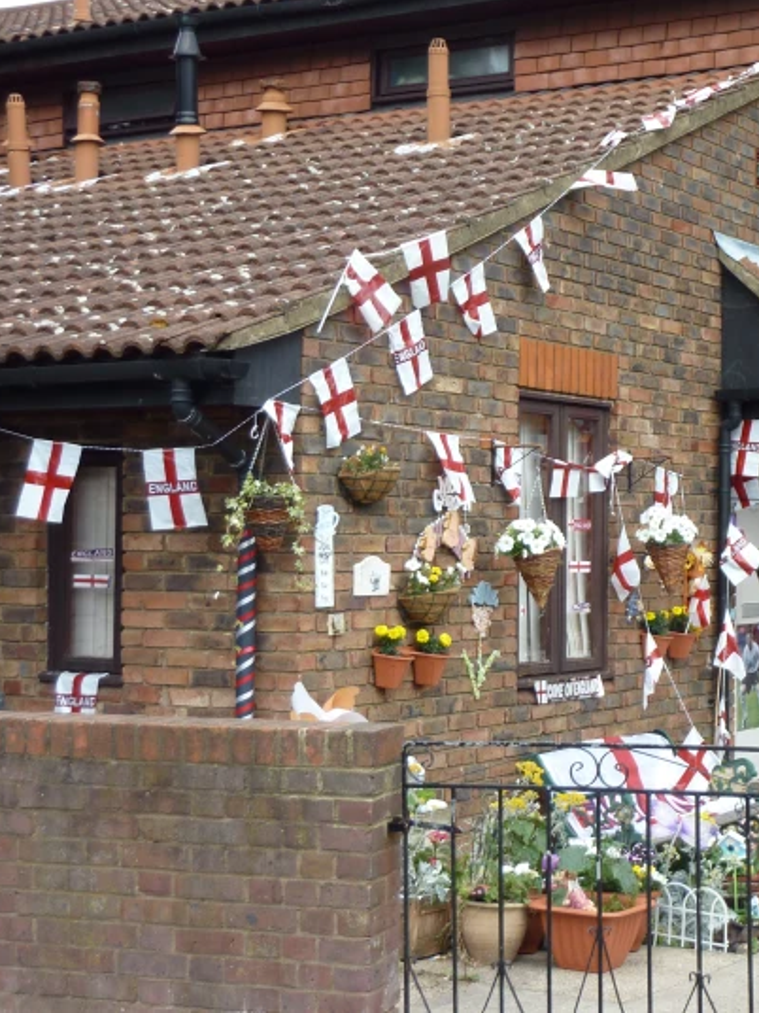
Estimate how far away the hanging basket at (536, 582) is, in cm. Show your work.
Edge pixels: (540, 553), (540, 609)
Actual size ≈ 28.6 cm
Size in the image = 609 − 553 = 56 px
Focal length ≈ 1870 px
Depth = focal length × actual size / size in the image = 1870 × 28.6 / 56 = 955.0 cm
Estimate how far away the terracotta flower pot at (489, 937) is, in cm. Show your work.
Edge pixels: (459, 929), (526, 929)
Actual size ≈ 27.6 cm
Size in the image = 526 − 459 = 67 px
Depth = focal length × actual size / size in the image = 1870 × 27.6 / 67 = 770.3 cm
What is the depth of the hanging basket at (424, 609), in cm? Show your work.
Edge pixels: (396, 600), (458, 596)
Actual size ≈ 30.0 cm
Size in the image = √((458 − 396)² + (600 − 596)²) = 62 px
Depth = focal length × actual size / size in the image = 1870 × 30.0 / 62 = 904.8 cm
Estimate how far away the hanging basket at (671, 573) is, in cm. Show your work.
Edge pixels: (671, 545), (671, 596)
Actual size ≈ 29.2 cm
Size in the image = 596 − 545 = 51 px
Depth = focal length × actual size / size in the image = 1870 × 29.2 / 51 = 1070.7 cm
